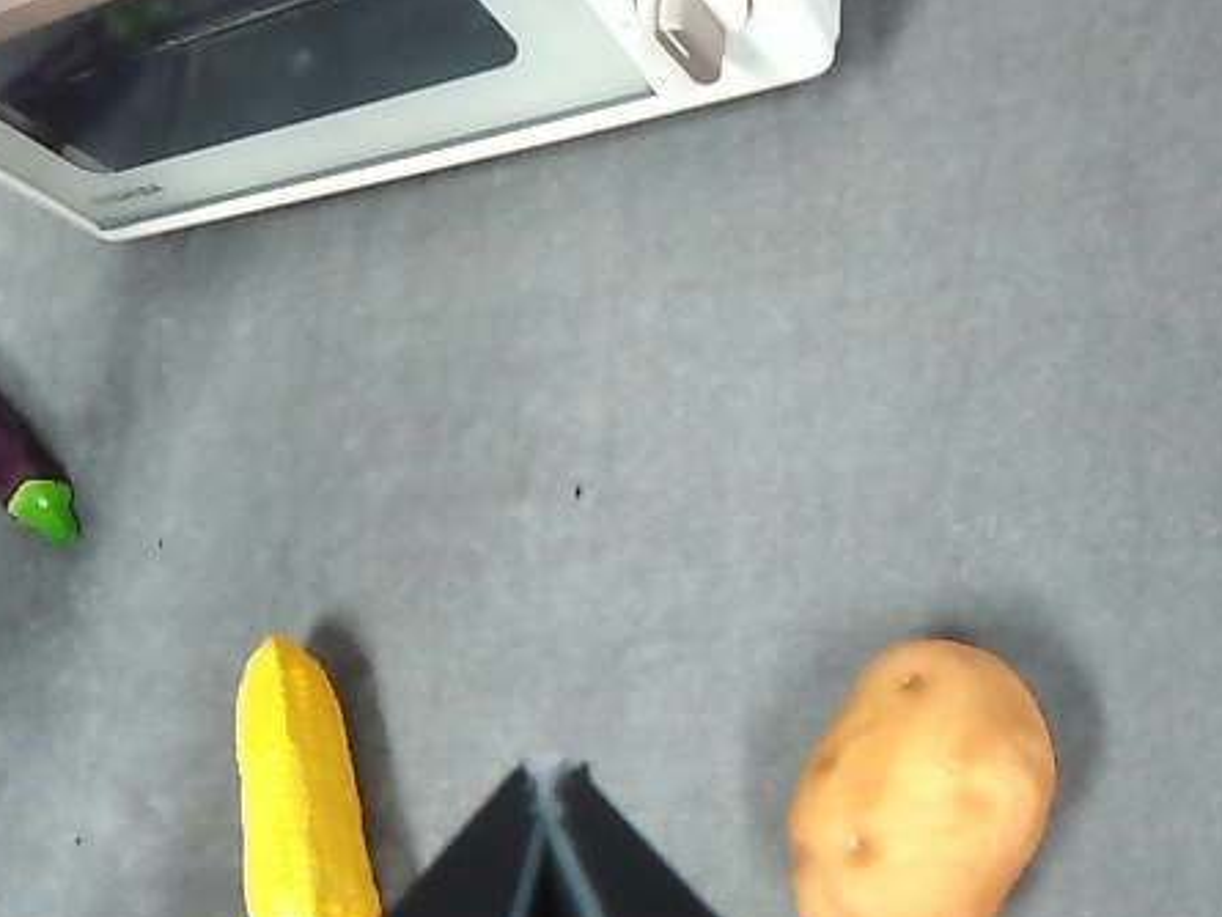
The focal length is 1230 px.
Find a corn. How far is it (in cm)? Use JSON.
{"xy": [311, 901], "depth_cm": 43.2}
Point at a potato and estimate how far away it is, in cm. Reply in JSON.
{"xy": [924, 800], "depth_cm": 32.5}
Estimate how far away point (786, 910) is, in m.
0.391
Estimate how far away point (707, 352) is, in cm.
45.4
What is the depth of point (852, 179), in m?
0.443
